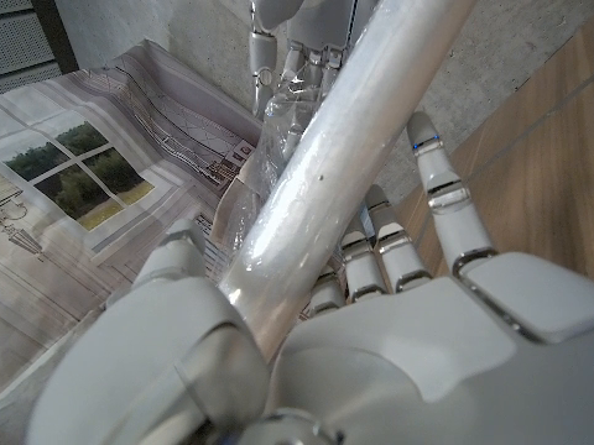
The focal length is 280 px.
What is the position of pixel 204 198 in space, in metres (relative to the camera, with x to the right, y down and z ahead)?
(-0.226, -0.055, 0.714)

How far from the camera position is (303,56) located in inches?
11.15

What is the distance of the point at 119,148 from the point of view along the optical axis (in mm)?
682

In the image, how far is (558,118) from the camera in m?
0.302

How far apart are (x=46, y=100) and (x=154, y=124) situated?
0.209 m

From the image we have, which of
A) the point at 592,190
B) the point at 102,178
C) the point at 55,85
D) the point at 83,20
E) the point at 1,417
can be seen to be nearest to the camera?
the point at 592,190

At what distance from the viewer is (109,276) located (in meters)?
0.557

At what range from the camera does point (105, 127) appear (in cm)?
68.3

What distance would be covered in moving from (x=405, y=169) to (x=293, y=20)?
585 mm

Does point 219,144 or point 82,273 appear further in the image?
point 219,144

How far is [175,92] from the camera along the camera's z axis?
2.861ft

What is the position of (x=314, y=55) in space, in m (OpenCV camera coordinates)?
(0.020, -0.155, 0.280)

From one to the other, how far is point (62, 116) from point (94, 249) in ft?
1.004

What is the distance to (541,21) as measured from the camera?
0.440 m

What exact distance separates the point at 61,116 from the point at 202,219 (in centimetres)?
35.8

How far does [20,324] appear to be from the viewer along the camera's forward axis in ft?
1.558

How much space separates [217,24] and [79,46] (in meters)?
0.898

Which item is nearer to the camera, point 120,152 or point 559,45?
point 559,45

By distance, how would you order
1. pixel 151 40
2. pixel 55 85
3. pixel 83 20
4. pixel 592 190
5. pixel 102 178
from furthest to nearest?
pixel 83 20 → pixel 151 40 → pixel 55 85 → pixel 102 178 → pixel 592 190

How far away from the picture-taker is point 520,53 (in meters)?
0.478

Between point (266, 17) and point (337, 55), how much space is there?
7.7cm

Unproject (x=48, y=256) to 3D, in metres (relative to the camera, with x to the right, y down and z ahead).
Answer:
(-0.433, 0.056, 0.524)
